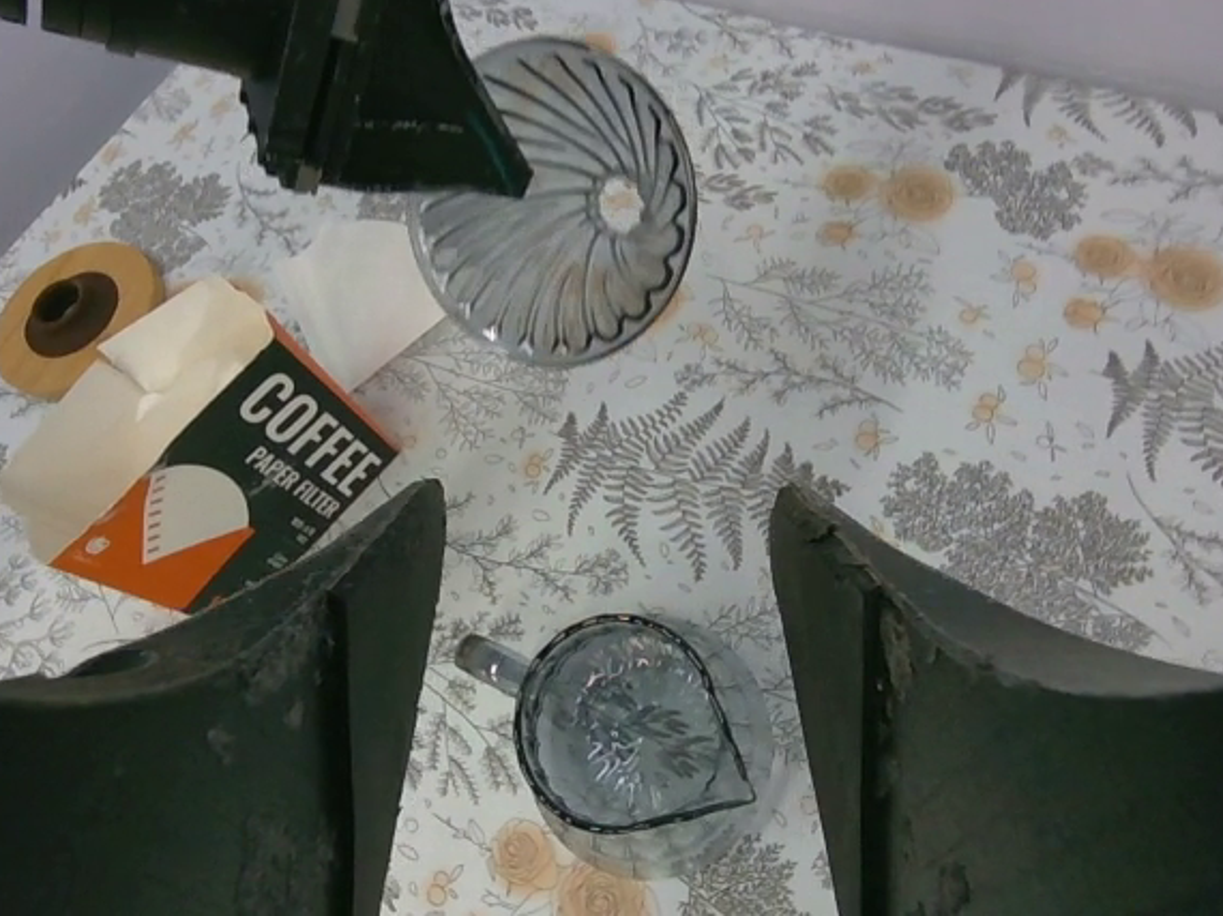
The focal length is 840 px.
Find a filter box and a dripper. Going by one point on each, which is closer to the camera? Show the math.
Filter box: at (237, 485), depth ≈ 40.1 cm
Dripper: at (561, 202), depth ≈ 30.3 cm
Compare the depths: 30.3 < 40.1
Closer to the camera: dripper
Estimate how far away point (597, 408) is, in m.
0.473
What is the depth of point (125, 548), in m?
0.367
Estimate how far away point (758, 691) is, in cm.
38.6
